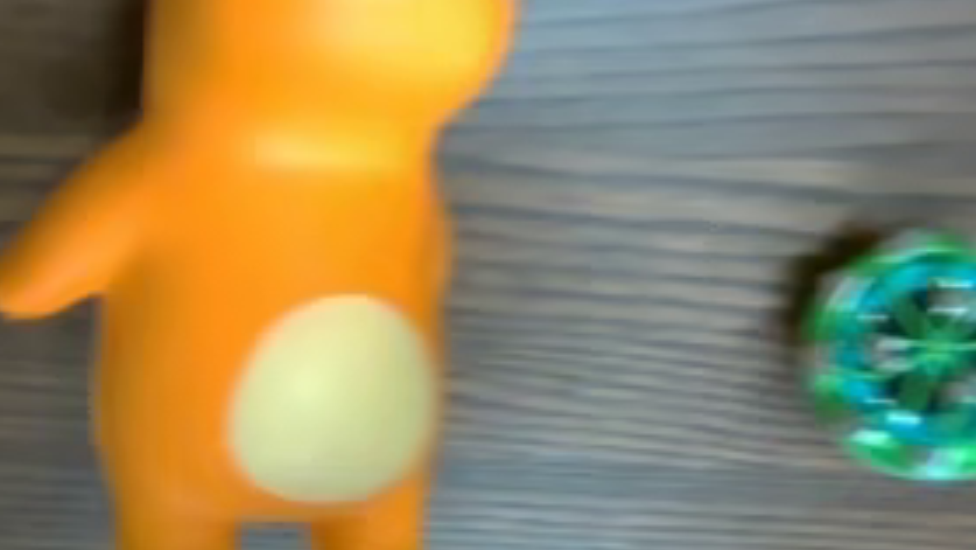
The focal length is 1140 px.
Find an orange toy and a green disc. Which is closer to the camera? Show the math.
Orange toy: pixel (253, 239), depth ≈ 18.8 cm
Green disc: pixel (946, 373), depth ≈ 23.0 cm
Compare the depths: 18.8 < 23.0
Closer: orange toy
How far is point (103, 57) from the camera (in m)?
0.24
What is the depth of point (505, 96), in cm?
24.1
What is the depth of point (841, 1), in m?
0.23
